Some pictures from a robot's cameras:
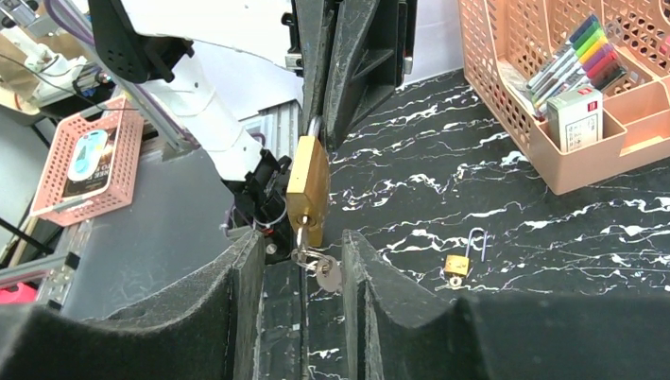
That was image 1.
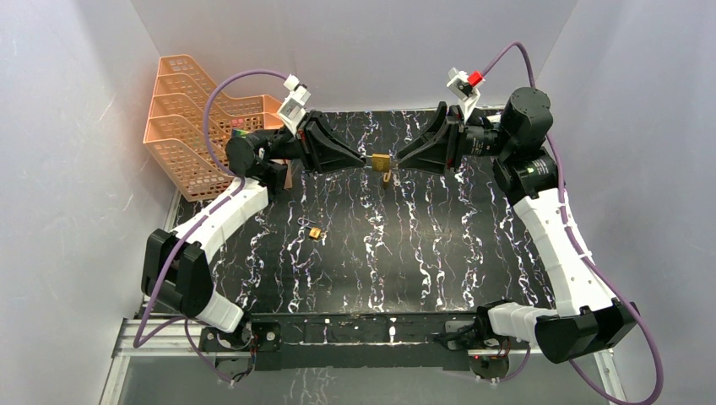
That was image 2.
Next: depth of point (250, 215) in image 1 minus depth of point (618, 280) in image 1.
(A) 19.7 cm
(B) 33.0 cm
(A) 19.7 cm
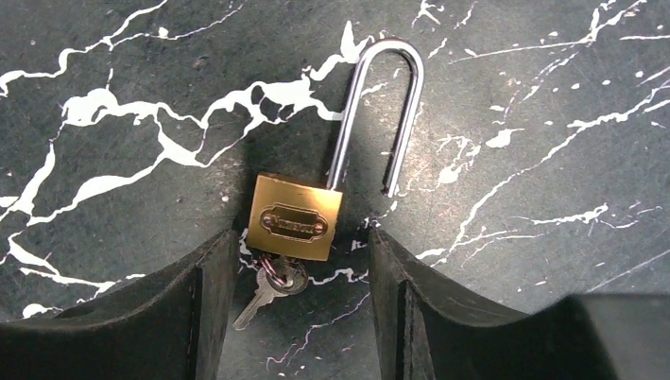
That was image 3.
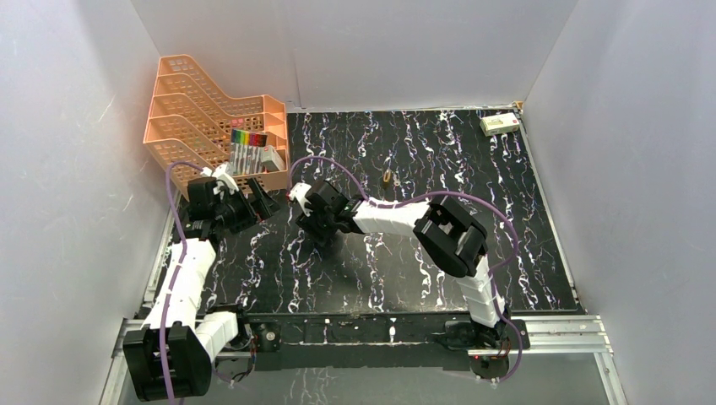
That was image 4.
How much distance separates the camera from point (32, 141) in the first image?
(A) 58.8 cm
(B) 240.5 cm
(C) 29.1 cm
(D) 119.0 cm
(B) 240.5 cm
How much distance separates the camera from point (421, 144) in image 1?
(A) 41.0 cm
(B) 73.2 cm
(B) 73.2 cm
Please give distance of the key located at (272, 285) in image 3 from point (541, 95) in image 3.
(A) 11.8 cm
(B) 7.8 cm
(A) 11.8 cm
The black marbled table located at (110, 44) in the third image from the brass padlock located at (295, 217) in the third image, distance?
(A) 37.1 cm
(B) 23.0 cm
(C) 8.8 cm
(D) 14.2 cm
(C) 8.8 cm
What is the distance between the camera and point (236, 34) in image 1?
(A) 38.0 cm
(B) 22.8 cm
(A) 38.0 cm
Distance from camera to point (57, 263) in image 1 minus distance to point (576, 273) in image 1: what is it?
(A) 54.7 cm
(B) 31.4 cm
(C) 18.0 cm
(B) 31.4 cm
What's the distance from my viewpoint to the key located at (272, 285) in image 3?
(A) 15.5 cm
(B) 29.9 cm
(A) 15.5 cm
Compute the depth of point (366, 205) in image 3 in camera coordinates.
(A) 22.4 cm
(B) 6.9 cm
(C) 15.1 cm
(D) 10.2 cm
(C) 15.1 cm
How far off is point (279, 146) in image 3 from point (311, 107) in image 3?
1.8 cm
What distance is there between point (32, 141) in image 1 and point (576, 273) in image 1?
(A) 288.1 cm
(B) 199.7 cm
(A) 288.1 cm
